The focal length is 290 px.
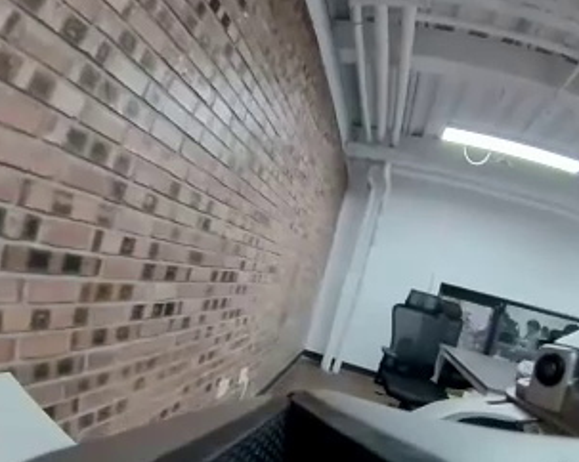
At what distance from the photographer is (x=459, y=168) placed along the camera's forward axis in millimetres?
2792

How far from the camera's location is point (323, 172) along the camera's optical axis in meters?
2.32

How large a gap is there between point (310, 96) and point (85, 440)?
6.015 feet

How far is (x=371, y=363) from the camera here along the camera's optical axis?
2.94m

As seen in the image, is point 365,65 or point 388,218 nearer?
point 365,65

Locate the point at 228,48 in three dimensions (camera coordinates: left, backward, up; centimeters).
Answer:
(19.0, -82.3, 57.9)

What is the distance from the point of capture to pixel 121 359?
2.194 feet

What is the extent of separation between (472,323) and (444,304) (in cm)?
108.9

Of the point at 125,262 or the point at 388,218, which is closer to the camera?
the point at 125,262

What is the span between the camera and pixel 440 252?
3.05 metres

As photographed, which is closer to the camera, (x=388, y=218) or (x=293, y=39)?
(x=293, y=39)

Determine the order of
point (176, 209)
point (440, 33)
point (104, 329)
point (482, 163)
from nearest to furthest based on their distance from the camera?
point (104, 329)
point (176, 209)
point (440, 33)
point (482, 163)

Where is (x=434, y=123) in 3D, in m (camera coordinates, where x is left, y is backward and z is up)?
(-1.538, -2.813, 1.163)

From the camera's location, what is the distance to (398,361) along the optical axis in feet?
6.98

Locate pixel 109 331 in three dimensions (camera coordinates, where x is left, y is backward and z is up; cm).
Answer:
(44.9, -62.3, -24.6)

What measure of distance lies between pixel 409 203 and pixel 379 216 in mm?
398

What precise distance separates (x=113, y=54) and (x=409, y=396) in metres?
2.16

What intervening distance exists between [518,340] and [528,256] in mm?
981

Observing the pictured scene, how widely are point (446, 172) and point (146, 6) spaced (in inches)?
120.20

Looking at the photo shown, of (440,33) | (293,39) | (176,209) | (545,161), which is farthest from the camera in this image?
(545,161)

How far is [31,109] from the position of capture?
14.51 inches

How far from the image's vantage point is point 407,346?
84.79 inches

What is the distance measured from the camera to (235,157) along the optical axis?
1031 mm
